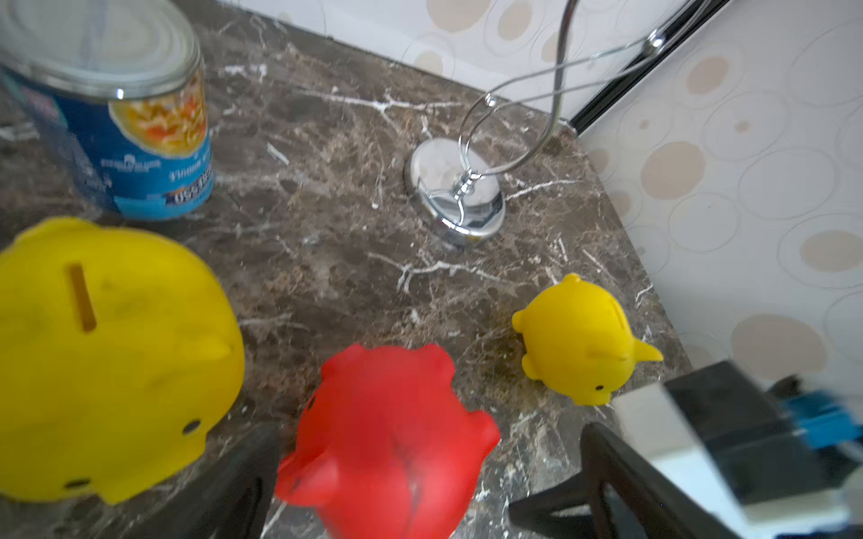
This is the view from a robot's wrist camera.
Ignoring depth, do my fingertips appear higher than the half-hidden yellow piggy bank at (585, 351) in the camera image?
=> no
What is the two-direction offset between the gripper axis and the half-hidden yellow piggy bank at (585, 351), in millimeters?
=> 145 right and 100 down
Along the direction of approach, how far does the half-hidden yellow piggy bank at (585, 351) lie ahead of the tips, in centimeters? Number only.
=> 15.3
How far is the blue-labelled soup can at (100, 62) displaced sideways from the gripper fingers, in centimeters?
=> 15.7 left
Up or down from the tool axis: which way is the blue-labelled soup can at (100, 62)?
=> up
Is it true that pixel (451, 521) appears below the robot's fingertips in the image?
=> yes
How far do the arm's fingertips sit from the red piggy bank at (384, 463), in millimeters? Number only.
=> 70
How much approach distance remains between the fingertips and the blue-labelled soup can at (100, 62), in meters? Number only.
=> 0.109
